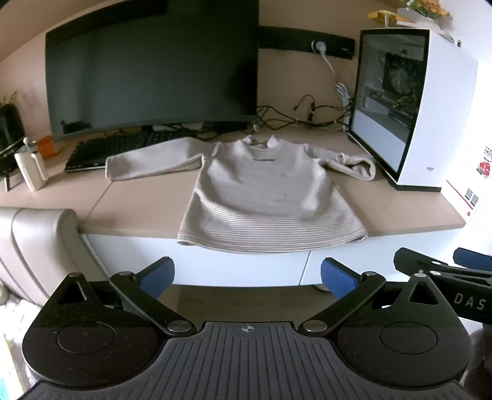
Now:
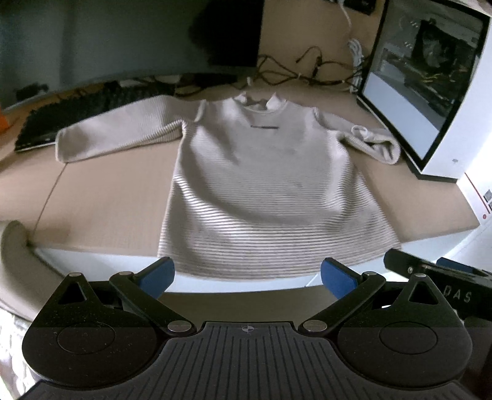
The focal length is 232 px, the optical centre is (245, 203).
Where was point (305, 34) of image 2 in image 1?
[298, 85]
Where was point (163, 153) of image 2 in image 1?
[187, 177]
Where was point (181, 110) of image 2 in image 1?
[202, 148]
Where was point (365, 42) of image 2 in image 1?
[351, 84]
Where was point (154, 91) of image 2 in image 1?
[182, 134]
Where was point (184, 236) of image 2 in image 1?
[199, 222]
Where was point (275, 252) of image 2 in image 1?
[262, 234]
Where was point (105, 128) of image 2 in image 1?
[144, 158]
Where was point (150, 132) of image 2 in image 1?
[178, 162]
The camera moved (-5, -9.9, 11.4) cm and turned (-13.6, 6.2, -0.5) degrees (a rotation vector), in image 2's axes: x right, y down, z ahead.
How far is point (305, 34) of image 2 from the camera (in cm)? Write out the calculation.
Match in image 1: (298, 85)
Lens distortion: too large to triangulate
Depth by eye ≈ 51.0 cm
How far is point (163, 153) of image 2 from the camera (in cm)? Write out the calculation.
Match in image 1: (187, 177)
Lens distortion: too large to triangulate
Depth by eye ≈ 36.7 cm
